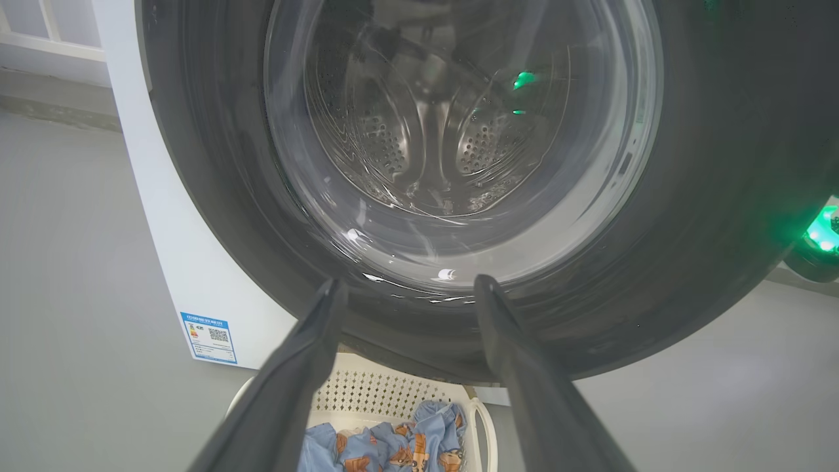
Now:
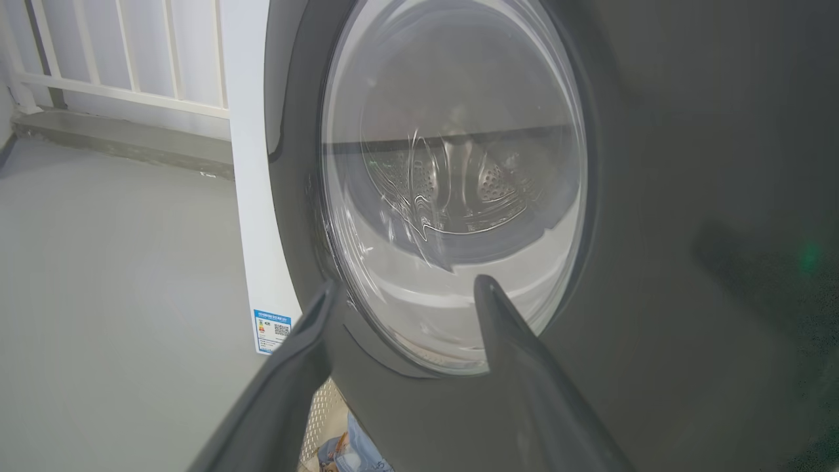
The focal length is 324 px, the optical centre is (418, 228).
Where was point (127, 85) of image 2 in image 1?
[43, 33]
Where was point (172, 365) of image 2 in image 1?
[90, 376]
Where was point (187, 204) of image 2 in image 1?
[120, 175]
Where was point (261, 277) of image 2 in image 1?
[183, 275]
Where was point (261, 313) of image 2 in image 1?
[190, 316]
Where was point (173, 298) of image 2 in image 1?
[95, 291]
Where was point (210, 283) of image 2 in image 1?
[141, 271]
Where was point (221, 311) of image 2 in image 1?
[153, 306]
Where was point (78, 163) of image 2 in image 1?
out of view
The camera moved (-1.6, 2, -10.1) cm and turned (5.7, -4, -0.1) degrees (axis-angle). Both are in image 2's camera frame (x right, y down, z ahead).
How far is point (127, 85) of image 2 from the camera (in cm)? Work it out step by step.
Same point in image 1: (43, 33)
Lens distortion: too large to triangulate
Depth by eye ≈ 115.1 cm
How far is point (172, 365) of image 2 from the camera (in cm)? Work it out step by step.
Same point in image 1: (90, 376)
Lens distortion: too large to triangulate
Depth by eye ≈ 56.2 cm
